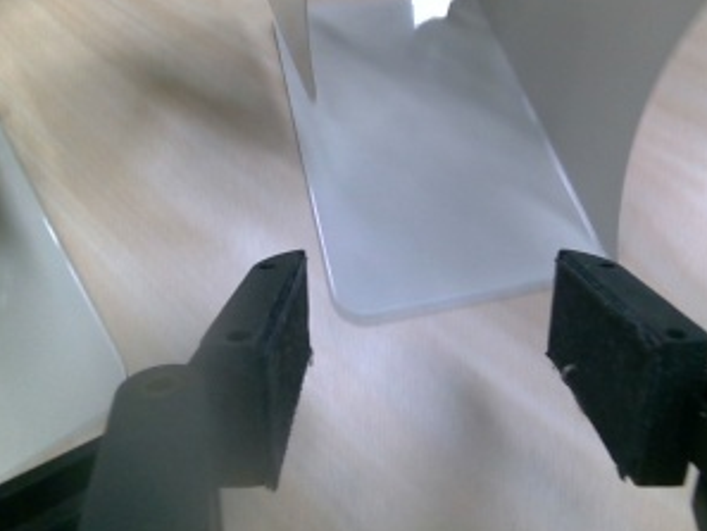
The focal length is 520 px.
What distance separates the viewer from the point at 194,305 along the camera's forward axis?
145 mm

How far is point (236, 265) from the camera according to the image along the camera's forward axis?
0.496ft

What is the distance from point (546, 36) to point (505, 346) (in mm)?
106

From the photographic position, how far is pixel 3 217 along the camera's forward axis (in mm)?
158

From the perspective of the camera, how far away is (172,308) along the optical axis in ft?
0.47

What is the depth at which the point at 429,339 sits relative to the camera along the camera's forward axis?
0.14 meters

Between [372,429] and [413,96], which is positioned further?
[413,96]

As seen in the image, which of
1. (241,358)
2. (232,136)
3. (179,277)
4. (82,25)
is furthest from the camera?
(82,25)

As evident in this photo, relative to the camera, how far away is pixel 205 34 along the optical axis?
19.8cm

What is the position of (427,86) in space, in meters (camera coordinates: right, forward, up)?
(0.027, 0.188, 0.066)

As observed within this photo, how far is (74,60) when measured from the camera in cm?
19.0

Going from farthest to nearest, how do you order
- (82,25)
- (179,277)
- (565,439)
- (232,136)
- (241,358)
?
(82,25) → (232,136) → (179,277) → (565,439) → (241,358)

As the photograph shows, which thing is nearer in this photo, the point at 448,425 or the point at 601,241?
the point at 448,425

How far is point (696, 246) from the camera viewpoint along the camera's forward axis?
0.16 m

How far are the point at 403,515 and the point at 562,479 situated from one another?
0.04 metres

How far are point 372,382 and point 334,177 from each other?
0.07 m

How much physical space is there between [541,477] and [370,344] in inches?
2.13

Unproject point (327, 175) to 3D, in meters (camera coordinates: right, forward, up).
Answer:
(-0.008, 0.167, 0.029)

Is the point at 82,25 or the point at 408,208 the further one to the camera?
the point at 82,25

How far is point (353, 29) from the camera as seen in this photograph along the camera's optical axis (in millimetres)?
201

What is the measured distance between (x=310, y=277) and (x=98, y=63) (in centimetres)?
11.7

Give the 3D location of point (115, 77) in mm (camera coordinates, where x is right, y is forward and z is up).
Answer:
(-84, 186, 66)

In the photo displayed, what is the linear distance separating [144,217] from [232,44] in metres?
0.08
